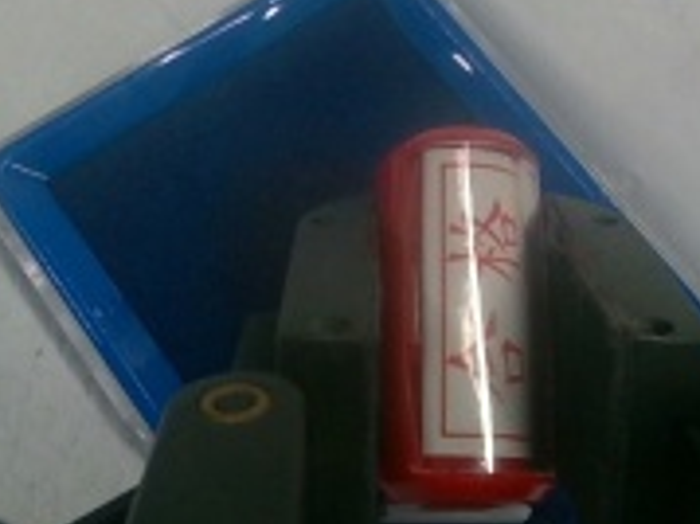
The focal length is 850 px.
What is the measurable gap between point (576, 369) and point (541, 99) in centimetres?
9.6

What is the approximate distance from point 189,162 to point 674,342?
3.64 inches

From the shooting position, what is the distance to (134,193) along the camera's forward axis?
0.461 feet

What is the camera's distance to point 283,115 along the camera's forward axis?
147 mm

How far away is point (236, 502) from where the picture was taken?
2.37 inches

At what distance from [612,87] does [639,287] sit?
0.100m

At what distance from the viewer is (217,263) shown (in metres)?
0.139

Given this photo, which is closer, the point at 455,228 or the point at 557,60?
the point at 455,228

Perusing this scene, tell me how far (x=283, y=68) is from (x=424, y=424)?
83 millimetres

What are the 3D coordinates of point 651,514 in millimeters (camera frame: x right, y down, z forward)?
(27, 22, 75)

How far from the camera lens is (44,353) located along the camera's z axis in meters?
0.148

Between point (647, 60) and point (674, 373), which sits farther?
point (647, 60)

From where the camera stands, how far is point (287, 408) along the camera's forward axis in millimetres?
71

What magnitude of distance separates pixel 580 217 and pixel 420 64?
0.066 metres

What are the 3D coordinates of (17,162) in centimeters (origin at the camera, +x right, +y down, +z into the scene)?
(-5.4, -1.6, 13.9)

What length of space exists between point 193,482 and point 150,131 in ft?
0.303

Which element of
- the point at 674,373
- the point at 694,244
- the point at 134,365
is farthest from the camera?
the point at 694,244

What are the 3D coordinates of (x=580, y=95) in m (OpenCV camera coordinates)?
(0.046, -0.033, 0.167)

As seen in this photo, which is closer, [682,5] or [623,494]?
[623,494]

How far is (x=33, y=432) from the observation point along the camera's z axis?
0.144m

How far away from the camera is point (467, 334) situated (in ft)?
0.287

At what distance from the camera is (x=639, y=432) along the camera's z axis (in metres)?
0.073

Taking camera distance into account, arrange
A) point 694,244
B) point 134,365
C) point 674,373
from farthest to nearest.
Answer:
point 694,244 → point 134,365 → point 674,373
